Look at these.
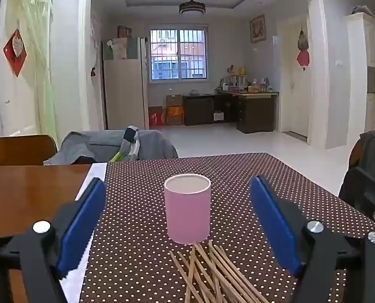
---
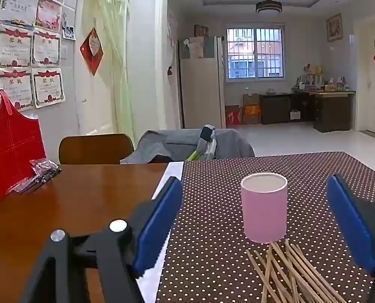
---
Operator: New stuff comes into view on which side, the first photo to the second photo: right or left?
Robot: left
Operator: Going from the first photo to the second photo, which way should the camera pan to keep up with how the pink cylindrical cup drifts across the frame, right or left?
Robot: right
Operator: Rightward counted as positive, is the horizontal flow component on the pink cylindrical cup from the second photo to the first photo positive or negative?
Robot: negative
